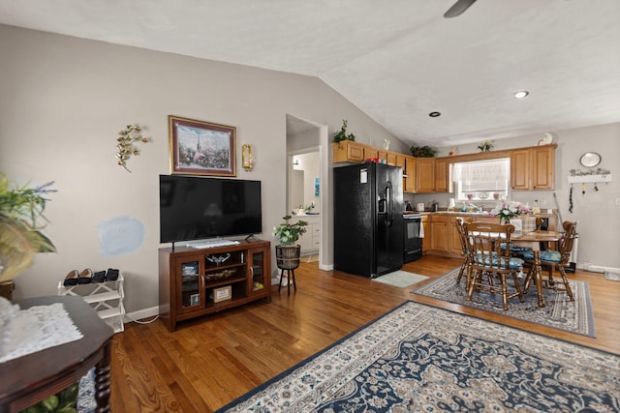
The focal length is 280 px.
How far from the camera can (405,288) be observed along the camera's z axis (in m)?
3.76

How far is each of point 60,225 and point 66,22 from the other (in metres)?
1.67

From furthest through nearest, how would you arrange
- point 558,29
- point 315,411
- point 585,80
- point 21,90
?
point 585,80 > point 558,29 > point 21,90 > point 315,411

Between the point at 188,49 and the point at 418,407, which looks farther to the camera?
the point at 188,49

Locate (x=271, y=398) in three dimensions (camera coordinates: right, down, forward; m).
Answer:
(-0.23, 1.17, 1.68)

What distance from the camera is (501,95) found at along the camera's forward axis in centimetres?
414

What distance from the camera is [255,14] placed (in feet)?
8.02

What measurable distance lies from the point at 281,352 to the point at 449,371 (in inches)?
48.4

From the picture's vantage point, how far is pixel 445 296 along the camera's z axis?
134 inches

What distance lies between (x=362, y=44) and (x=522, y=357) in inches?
135

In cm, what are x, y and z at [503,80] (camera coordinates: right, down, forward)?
(264, -172, 380)

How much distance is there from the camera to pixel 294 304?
3.24 m

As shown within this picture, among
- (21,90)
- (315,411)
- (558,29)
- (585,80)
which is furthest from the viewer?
(585,80)

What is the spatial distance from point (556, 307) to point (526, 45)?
9.63 feet

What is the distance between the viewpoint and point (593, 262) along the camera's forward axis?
4648 mm

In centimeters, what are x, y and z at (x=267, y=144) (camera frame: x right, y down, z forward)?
(-57, -85, 380)

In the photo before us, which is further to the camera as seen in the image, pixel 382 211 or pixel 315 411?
pixel 382 211

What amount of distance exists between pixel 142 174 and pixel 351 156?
9.94ft

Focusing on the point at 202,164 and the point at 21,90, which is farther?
the point at 202,164

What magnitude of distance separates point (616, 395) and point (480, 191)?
15.8 feet

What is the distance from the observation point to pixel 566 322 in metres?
2.68

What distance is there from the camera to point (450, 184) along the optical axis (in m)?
6.18

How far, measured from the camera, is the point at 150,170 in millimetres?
2842
